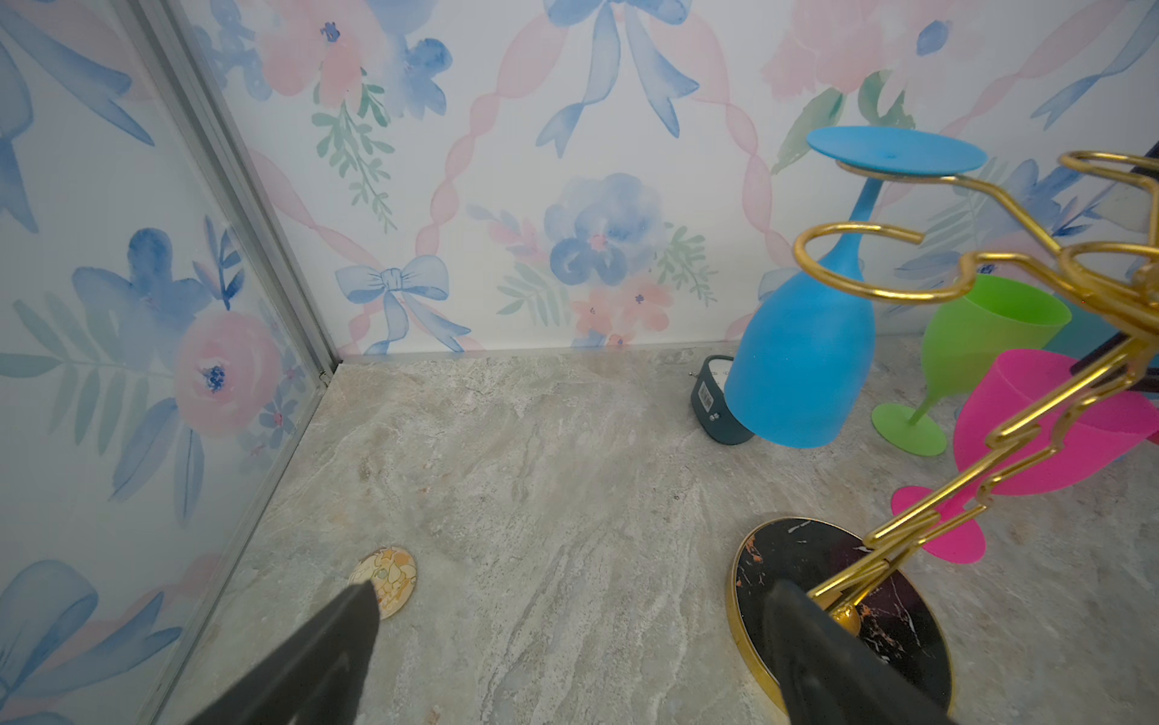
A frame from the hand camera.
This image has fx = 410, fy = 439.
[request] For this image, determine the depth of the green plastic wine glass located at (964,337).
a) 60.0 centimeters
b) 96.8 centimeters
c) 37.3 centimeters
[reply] c
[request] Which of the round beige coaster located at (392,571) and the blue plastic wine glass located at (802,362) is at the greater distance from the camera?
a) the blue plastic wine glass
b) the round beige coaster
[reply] b
